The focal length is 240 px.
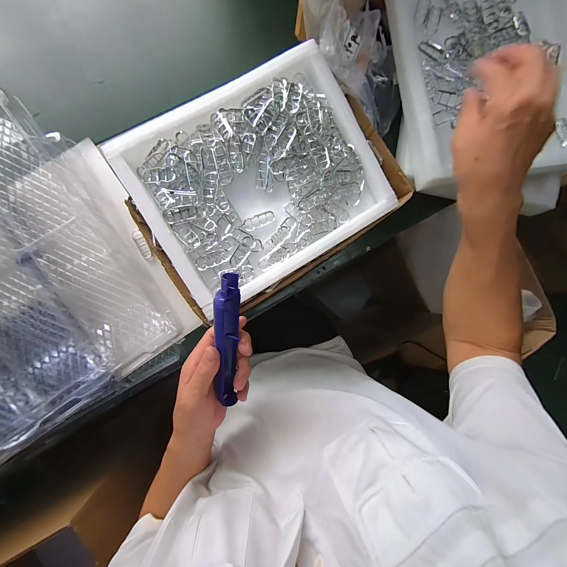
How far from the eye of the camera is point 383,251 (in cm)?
87.0

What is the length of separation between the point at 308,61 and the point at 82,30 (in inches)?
17.47

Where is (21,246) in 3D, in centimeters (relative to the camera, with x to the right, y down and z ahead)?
(-37.5, -5.3, 34.5)

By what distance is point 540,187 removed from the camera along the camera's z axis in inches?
17.04

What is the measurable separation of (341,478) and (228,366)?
6.82 inches

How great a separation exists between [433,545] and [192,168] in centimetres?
47.9

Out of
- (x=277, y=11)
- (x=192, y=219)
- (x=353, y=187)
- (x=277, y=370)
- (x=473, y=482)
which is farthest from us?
(x=277, y=11)

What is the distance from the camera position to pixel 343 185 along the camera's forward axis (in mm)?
392

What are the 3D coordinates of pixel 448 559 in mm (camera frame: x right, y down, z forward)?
(121, 202, 176)

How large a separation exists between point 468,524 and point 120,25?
91.6cm

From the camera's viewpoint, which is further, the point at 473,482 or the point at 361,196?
the point at 361,196

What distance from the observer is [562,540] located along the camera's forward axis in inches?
6.36

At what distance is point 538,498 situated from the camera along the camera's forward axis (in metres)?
0.184

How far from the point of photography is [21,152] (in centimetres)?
34.2

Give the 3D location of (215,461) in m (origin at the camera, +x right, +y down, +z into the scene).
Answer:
(-0.103, 0.268, 0.362)

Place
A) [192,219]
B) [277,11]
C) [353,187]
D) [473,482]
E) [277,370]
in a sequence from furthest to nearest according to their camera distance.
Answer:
[277,11] → [277,370] → [353,187] → [192,219] → [473,482]

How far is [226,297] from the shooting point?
0.828ft

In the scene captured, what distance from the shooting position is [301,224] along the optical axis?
38.8cm

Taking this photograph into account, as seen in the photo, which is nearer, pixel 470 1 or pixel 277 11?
pixel 470 1

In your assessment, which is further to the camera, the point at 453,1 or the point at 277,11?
the point at 277,11

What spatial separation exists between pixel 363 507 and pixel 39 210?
0.539 m

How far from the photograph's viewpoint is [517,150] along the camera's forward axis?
240 mm

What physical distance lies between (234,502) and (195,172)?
1.426 feet
